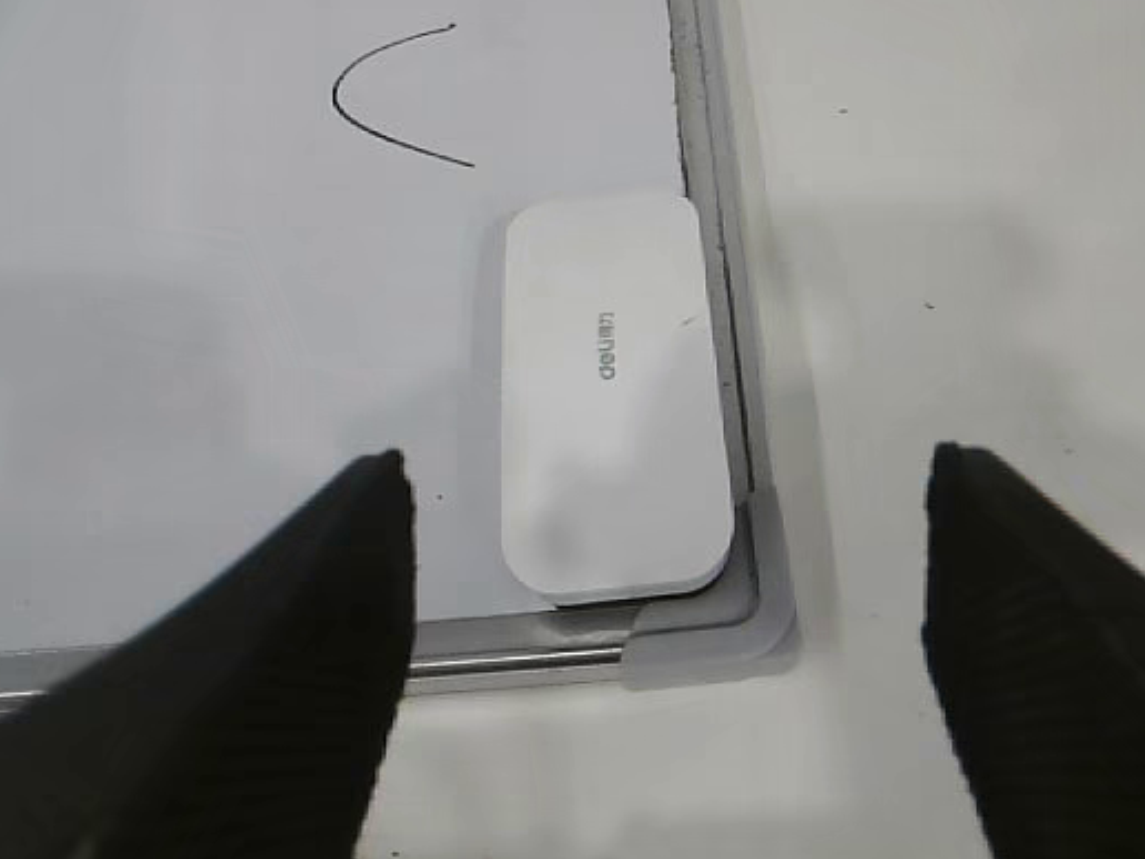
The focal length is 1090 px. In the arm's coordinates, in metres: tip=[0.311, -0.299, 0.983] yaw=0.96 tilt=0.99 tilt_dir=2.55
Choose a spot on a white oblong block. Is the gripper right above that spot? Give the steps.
White oblong block: at (611, 396)
Going straight down, the gripper lands at: (676, 790)
Gap right in the image ≈ -0.016 m
Gap up in the image ≈ 0.100 m
Image right, in the arm's axes = (cos(yaw), sin(yaw)) = (cos(0.96), sin(0.96)) = (0.574, 0.819)
Image up, in the arm's axes = (-sin(yaw), cos(yaw)) = (-0.819, 0.574)
Move = gap right × image right + gap up × image up = -0.016 × (0.574, 0.819) + 0.100 × (-0.819, 0.574) = (-0.091, 0.044) m
Target = tip + move = (0.311, -0.299) + (-0.091, 0.044) = (0.220, -0.255) m
Length of the move = √((-0.091)² + 0.044²) = 0.101 m
Lined up (within 0.02 m)? 0.101 ≥ 0.02, so no
